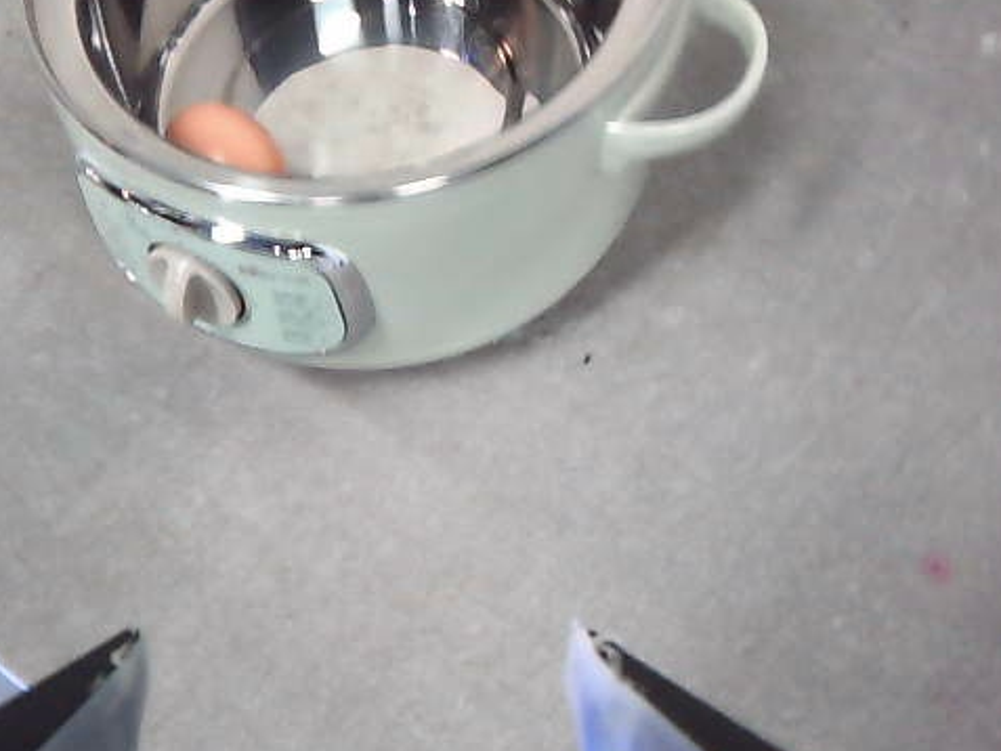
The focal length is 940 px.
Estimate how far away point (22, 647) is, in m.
0.394
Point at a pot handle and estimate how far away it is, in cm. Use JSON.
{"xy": [716, 3], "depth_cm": 32.7}
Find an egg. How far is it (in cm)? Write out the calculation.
Location: (217, 133)
Edges: (174, 116), (282, 156)
Apparent span = sqrt((282 - 174)^2 + (156 - 116)^2) = 115 px
Physical span: about 4.8 cm
Depth = focal length * physical span / apparent span = 940 * 4.8 / 115 = 39.2 cm
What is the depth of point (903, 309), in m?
0.406
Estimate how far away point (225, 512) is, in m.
0.406
